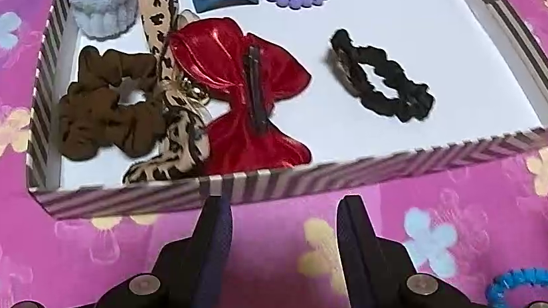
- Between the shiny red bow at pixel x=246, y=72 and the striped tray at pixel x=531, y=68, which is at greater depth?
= striped tray
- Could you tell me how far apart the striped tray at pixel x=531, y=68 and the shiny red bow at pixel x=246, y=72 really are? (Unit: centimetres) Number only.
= 21.6
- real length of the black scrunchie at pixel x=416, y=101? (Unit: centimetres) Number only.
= 7.6
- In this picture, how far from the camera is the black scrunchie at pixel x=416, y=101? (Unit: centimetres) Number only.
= 24.6
